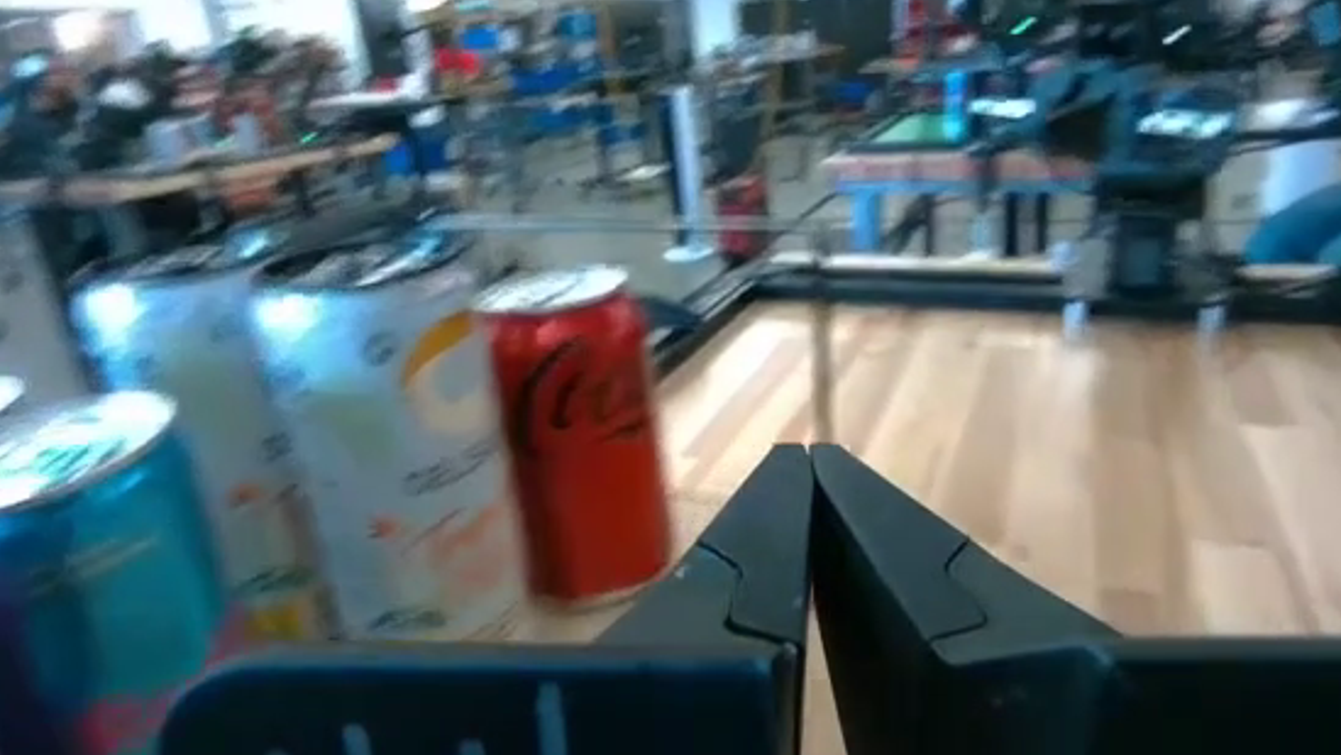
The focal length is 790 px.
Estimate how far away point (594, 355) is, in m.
0.28
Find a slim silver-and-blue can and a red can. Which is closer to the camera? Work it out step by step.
Slim silver-and-blue can: pixel (94, 621), depth: about 15.7 cm
Red can: pixel (567, 321), depth: about 27.3 cm
Comparison: 15.7 < 27.3
Closer to the camera: slim silver-and-blue can
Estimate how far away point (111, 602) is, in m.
0.16
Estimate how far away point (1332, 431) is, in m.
0.48
